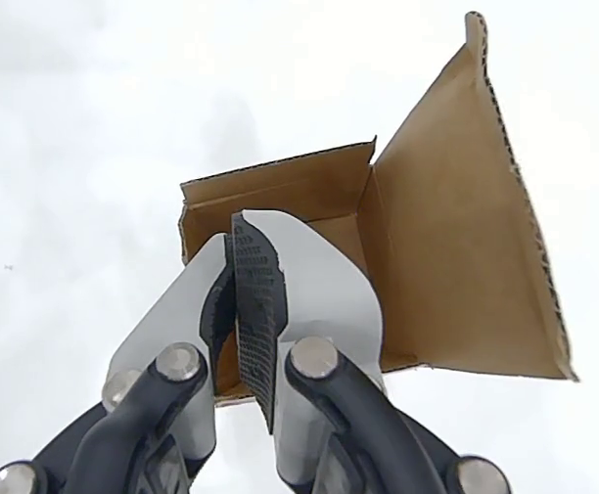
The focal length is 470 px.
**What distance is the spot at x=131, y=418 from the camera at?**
7.4cm.

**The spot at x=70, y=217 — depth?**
28.0cm.

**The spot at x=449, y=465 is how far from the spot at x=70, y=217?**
26.9cm.

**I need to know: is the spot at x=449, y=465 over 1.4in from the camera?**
Yep.

